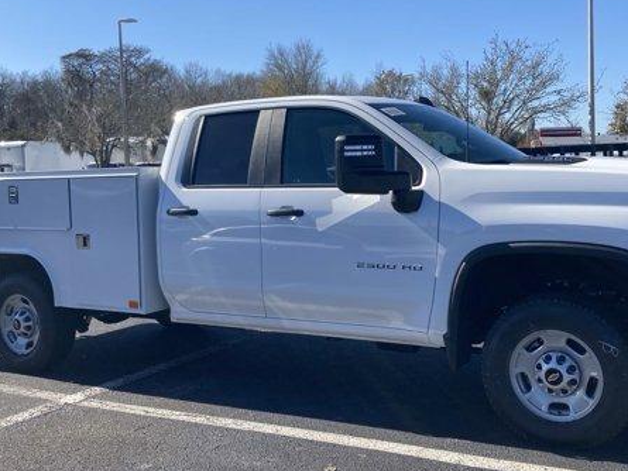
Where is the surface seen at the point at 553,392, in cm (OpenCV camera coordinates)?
(138, 90, 467)

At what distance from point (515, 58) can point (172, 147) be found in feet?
64.8

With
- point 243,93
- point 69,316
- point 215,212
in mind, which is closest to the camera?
point 215,212

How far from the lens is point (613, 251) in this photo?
4.32 metres

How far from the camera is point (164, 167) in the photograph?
6.03 meters

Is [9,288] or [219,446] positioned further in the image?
[9,288]

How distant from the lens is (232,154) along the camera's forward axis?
19.0ft

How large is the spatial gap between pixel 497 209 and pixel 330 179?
119 cm

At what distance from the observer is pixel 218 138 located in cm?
590

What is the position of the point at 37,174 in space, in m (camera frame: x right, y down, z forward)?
(-2.24, -0.50, 6.65)

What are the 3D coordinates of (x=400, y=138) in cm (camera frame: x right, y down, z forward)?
(55, -61, 512)

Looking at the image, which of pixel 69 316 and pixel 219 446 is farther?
pixel 69 316

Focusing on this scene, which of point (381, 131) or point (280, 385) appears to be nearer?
point (381, 131)

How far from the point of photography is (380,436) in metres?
5.08

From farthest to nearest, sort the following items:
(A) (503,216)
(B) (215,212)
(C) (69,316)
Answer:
(C) (69,316), (B) (215,212), (A) (503,216)

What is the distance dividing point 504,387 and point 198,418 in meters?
2.09

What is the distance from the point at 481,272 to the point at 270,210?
4.80 ft

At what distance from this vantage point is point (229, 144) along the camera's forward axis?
5841mm

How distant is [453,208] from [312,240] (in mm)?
980

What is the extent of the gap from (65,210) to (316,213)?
227 centimetres

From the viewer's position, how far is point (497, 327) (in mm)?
4766

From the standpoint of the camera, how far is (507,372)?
4732 millimetres

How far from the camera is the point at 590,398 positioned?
15.0ft
